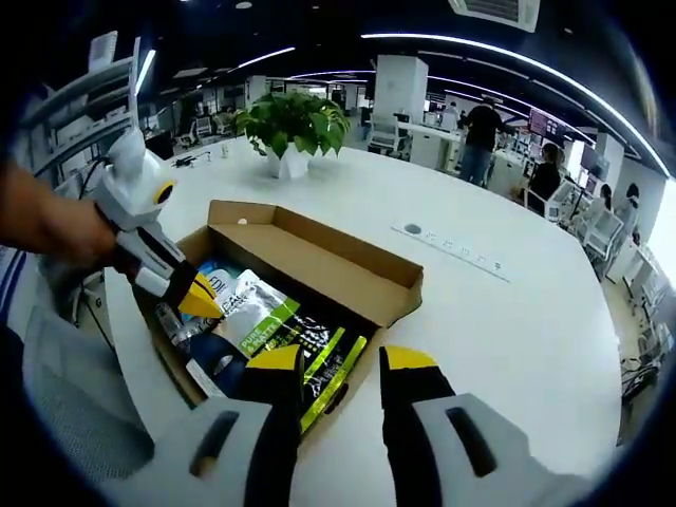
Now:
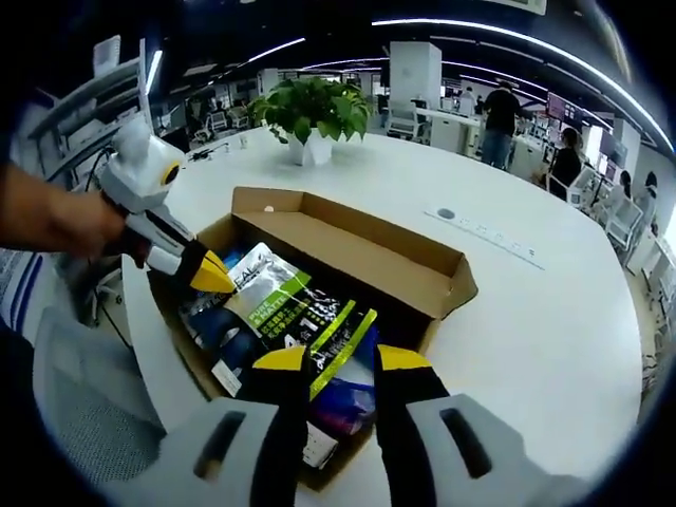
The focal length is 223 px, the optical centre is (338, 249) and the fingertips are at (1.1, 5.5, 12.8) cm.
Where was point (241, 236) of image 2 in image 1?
[215, 247]
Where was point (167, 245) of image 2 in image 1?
[156, 267]
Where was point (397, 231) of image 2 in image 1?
[361, 246]
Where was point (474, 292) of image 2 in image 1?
[419, 302]
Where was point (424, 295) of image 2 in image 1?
[379, 305]
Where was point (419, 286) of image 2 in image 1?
[378, 297]
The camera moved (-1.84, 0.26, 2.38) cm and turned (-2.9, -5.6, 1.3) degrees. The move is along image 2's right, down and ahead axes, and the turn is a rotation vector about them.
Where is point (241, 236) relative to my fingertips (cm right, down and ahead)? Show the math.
Same point in image 1: (215, 247)
Lens distortion: too large to triangulate
Depth by eye ~ 30.7 cm
Right of the camera ~ -14.4 cm
Down from the camera ~ -2.0 cm
Offset = (right, down, depth) - fingertips = (-14.4, -2.0, 30.7) - (1.1, 5.5, 12.8) = (-15.5, -7.5, 17.9) cm
Between the fingers? no
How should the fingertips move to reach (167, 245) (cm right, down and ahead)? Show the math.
Same point in image 1: (156, 267)
Lens distortion: too large to triangulate
Depth by eye ~ 15.5 cm
Right of the camera ~ -15.2 cm
Down from the camera ~ -0.4 cm
Offset = (right, down, depth) - fingertips = (-15.2, -0.4, 15.5) - (1.1, 5.5, 12.8) = (-16.3, -5.9, 2.7) cm
Between the fingers? no
